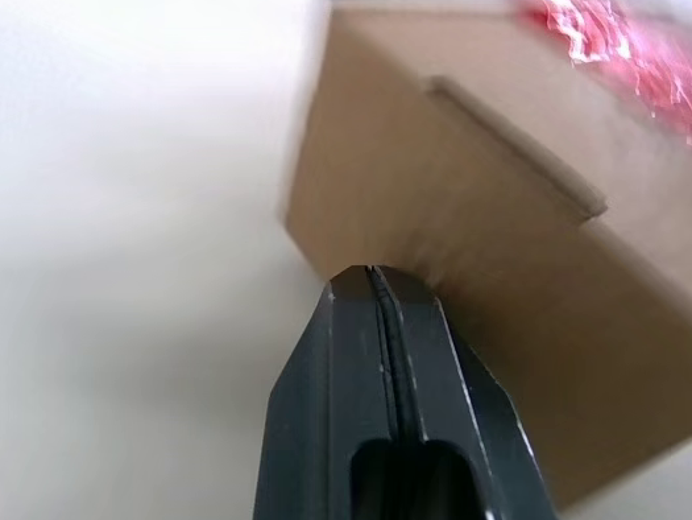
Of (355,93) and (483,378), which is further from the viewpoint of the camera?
(355,93)

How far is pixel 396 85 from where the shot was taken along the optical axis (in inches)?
3.38

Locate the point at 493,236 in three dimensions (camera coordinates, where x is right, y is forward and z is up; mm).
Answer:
(22, 79, 4)

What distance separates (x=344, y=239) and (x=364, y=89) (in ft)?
0.108

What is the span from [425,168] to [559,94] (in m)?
0.038

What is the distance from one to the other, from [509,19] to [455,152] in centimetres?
6.8

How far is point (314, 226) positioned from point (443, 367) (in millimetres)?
66

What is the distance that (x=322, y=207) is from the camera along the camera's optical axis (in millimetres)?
116

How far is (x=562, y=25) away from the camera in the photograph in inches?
5.32

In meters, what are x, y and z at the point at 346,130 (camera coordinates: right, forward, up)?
(0.000, 0.100, 0.025)

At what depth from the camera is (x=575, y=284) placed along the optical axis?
0.072 m

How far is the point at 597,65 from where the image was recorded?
12.5 cm

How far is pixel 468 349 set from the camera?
69mm

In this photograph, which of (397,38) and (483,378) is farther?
(397,38)

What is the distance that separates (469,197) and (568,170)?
0.048 feet

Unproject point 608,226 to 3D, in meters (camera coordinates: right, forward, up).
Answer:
(0.035, 0.070, 0.005)

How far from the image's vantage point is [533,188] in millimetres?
72

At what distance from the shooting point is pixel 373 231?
102 millimetres

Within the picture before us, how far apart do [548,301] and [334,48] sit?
59mm

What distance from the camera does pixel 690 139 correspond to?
112mm
